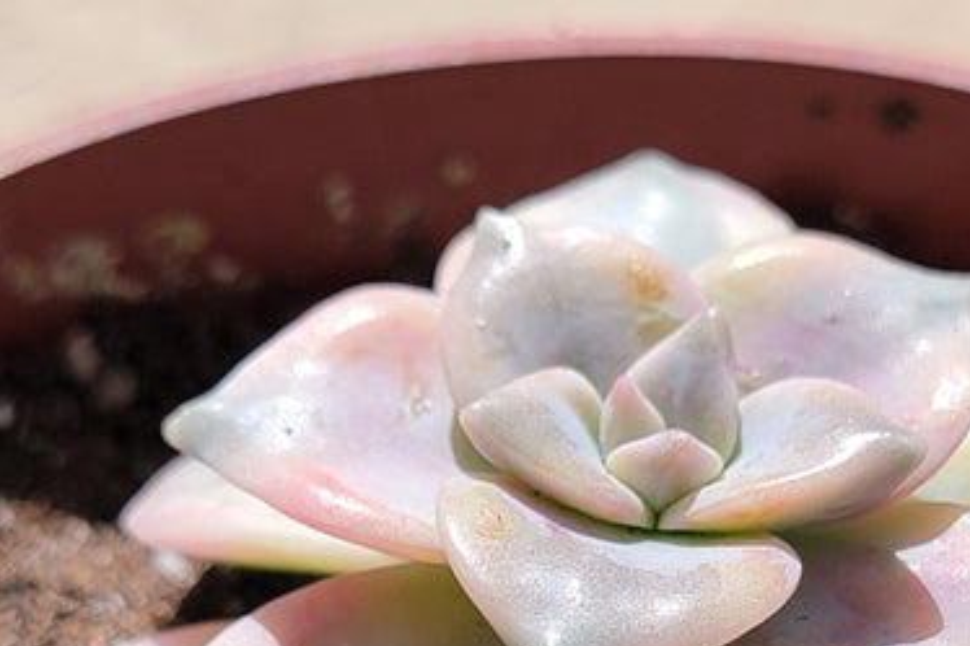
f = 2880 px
the central rosette bud at pixel (647, 395) length (cm):
2.6
measured depth of the central rosette bud at pixel (647, 395) (cm):
15.5
